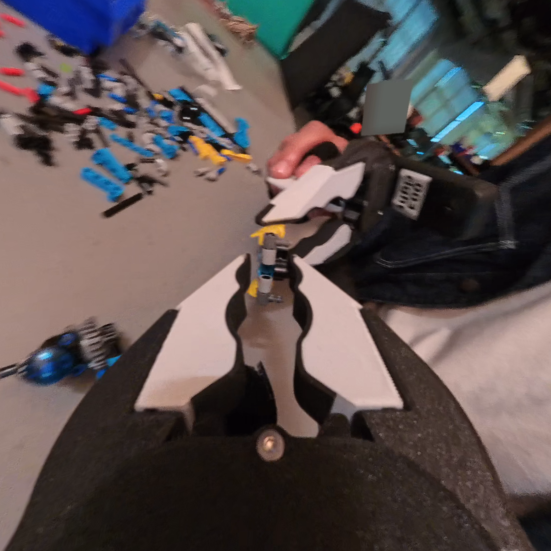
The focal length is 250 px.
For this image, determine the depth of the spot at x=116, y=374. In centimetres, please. 6.9 cm.
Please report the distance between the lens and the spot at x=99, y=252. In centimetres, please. 18.6 cm.
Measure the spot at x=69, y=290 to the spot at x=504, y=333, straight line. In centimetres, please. 42.8 cm.
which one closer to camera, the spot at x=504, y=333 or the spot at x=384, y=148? The spot at x=384, y=148.
